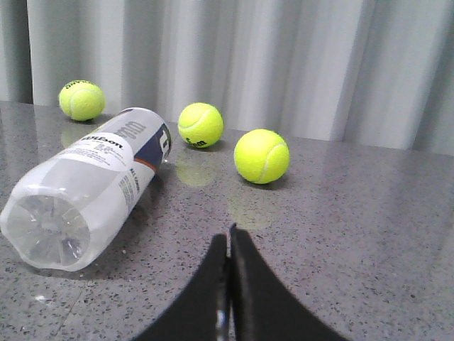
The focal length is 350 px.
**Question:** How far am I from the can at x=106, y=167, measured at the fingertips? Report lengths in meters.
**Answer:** It's 0.173 m.

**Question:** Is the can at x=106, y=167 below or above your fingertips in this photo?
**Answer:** In the photo, the can at x=106, y=167 is above the fingertips.

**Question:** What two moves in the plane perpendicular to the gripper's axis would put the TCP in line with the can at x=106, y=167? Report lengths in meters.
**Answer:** The gripper should go 0.092 m to the left and 0.024 m down.

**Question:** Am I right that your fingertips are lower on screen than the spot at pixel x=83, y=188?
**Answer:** Yes.

